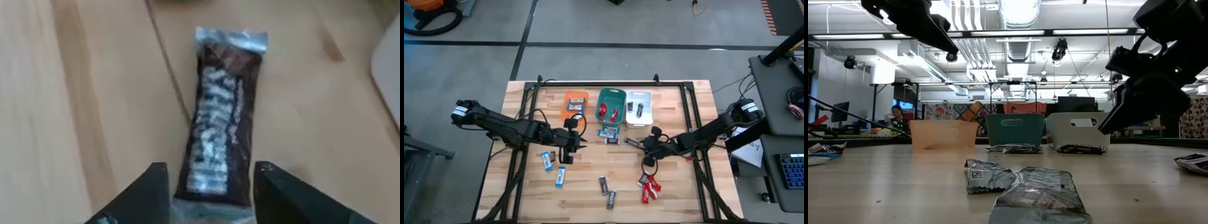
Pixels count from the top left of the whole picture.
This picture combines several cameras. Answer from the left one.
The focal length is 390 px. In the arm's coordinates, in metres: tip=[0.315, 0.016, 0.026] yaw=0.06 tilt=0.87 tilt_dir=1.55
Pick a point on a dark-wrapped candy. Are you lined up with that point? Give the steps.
Dark-wrapped candy: pixel (217, 132)
Where the gripper would land if it went straight down: (208, 209)
Error right in the picture ~ 0.004 m
Error up in the picture ~ 0.029 m
Picture right, in the arm's axes = (cos(yaw), sin(yaw)) = (cos(0.06), sin(0.06)) = (0.998, 0.060)
Picture up, in the arm's axes = (-sin(yaw), cos(yaw)) = (-0.060, 0.998)
Move = error right * picture right + error up * picture up = 0.004 * (0.998, 0.060) + 0.029 * (-0.060, 0.998) = (0.002, 0.029) m
New position = tip + move = (0.315, 0.016) + (0.002, 0.029) = (0.317, 0.045) m
Length of the move = sqrt(0.002**2 + 0.029**2) = 0.029 m
Lined up (within 0.02 m)? 0.029 >= 0.02, so no
